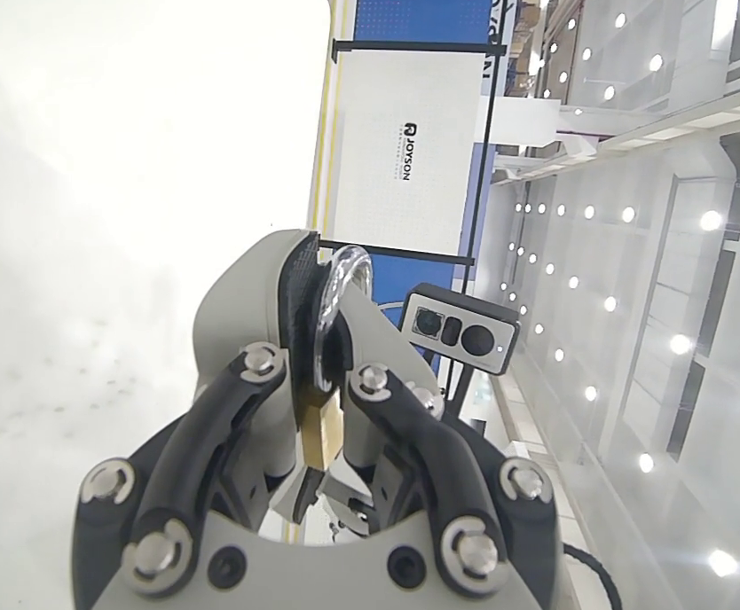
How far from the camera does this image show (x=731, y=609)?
167.29 inches

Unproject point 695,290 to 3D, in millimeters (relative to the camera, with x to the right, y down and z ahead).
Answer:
(3511, -158, 4782)

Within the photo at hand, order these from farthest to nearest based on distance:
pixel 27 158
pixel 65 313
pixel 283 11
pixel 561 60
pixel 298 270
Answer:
1. pixel 561 60
2. pixel 283 11
3. pixel 65 313
4. pixel 27 158
5. pixel 298 270

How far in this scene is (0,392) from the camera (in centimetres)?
18.8

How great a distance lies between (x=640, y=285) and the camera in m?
5.38

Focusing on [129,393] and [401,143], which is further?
[401,143]

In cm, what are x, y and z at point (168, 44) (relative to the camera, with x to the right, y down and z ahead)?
(-13.2, -17.0, 25.1)

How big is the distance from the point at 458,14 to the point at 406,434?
3.17m

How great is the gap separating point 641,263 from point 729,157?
143.6cm

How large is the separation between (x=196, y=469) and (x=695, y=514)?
243.82 inches

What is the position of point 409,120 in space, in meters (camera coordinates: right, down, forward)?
(0.273, -1.261, 2.842)

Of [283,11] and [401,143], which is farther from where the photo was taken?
[401,143]

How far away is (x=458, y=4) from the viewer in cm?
256.7

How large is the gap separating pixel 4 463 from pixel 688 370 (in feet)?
19.61

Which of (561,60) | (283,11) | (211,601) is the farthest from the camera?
(561,60)

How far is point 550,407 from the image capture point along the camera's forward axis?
6.58 metres

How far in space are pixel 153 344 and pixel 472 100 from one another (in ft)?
9.52

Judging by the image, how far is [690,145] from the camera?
476.8 cm

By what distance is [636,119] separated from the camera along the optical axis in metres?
4.94

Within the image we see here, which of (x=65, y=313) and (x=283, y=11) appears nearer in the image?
(x=65, y=313)

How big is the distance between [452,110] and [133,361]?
2.90 m

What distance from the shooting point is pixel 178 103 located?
0.28 metres

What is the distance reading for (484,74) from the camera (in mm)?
2689
